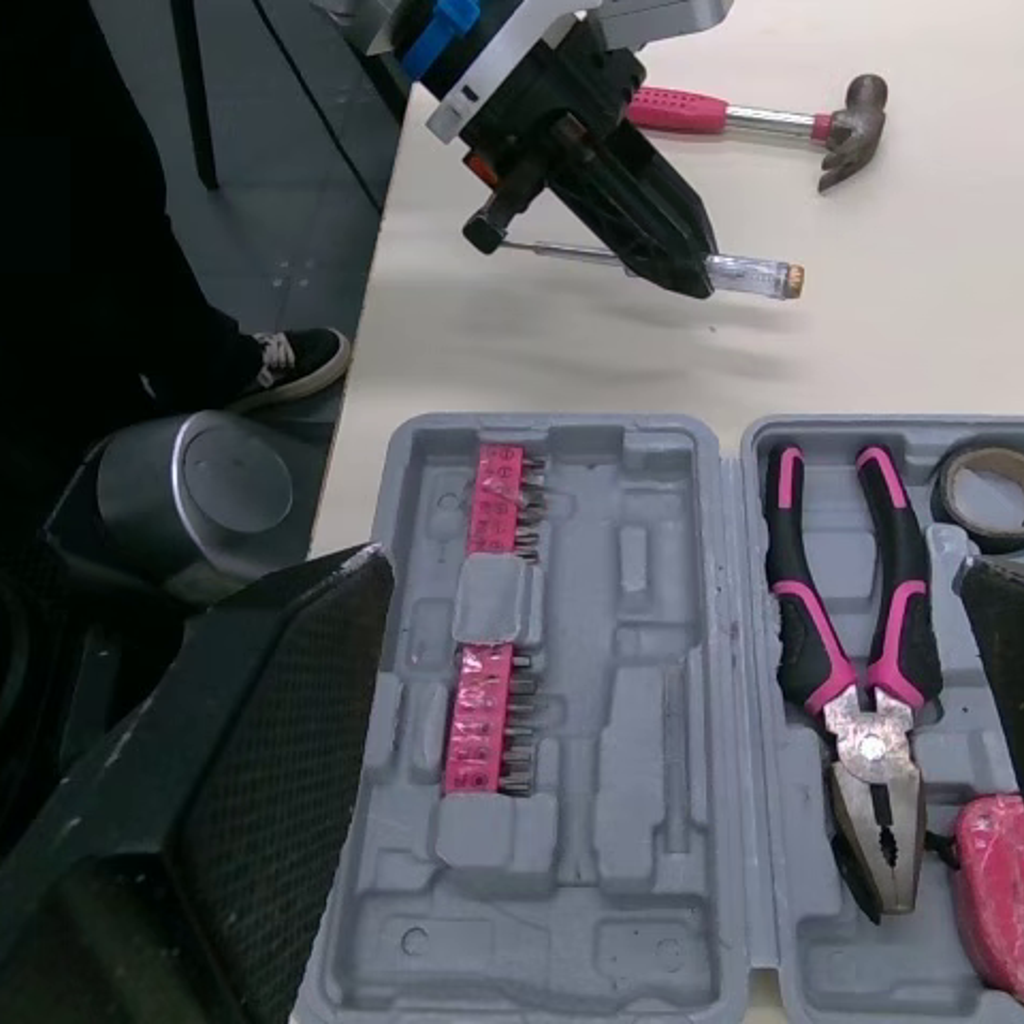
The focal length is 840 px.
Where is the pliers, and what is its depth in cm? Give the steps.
Position in the image: (865, 713)
Edges: (781, 687), (938, 670)
Apparent size = √((938 − 781)² + (687 − 670)²) = 158 px
Physical size ≈ 4.9 cm
Depth = focal length × physical size ÷ apparent size = 840 × 4.9 ÷ 158 = 26.1 cm
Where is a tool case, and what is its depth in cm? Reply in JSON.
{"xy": [662, 865], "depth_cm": 23.9}
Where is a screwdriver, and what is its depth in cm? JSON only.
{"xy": [771, 278], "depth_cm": 32.0}
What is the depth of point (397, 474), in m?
0.310
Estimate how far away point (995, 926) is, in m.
0.224
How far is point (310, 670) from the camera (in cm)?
7.6
